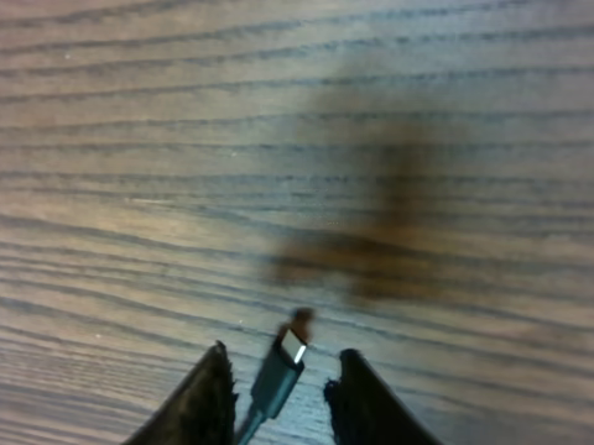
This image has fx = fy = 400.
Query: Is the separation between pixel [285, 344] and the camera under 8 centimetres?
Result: No.
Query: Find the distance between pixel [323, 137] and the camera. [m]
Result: 0.109
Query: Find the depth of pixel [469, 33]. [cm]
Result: 9.8
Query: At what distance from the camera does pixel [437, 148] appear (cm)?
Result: 10.5
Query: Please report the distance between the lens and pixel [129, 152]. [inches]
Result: 4.7
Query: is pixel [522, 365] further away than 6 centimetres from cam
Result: Yes.
